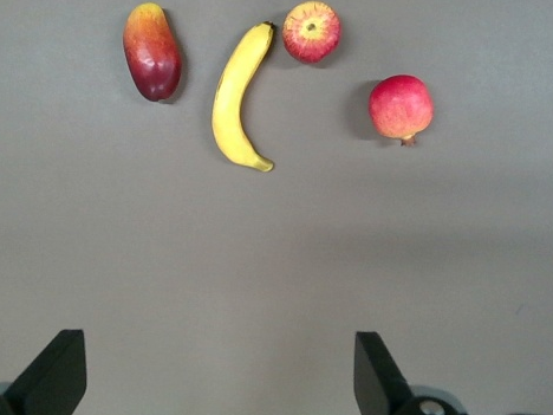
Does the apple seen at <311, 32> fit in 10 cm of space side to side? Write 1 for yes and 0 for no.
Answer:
1
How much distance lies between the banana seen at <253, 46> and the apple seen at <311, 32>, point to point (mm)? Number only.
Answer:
76
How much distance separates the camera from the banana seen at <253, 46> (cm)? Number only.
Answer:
57.2
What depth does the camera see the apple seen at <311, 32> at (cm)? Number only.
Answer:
54.0
